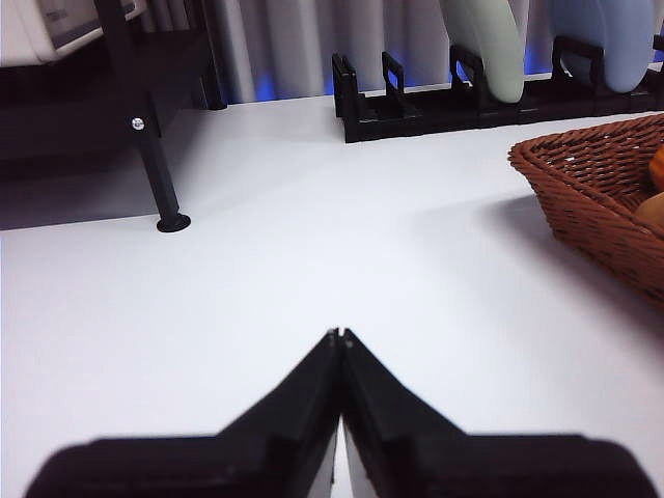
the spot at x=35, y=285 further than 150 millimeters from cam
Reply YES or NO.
YES
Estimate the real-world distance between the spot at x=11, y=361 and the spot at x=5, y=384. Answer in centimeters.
Approx. 1.9 centimeters
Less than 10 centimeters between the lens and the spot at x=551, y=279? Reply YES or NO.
NO
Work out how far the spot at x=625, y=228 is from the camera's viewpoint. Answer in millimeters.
Approx. 259 millimeters
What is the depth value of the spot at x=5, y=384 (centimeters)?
Approx. 27.4 centimeters
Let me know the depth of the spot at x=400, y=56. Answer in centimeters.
Approx. 77.0 centimeters
